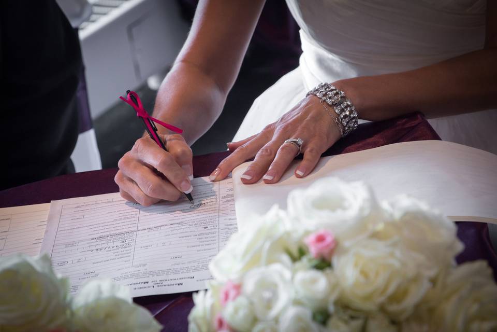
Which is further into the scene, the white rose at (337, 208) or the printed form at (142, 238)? the printed form
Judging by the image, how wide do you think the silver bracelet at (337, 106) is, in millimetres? 28 mm
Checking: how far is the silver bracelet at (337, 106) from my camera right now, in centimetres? 82.6 cm
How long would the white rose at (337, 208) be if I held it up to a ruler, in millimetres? 66 mm
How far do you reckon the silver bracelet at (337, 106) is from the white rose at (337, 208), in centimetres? 35.1 cm
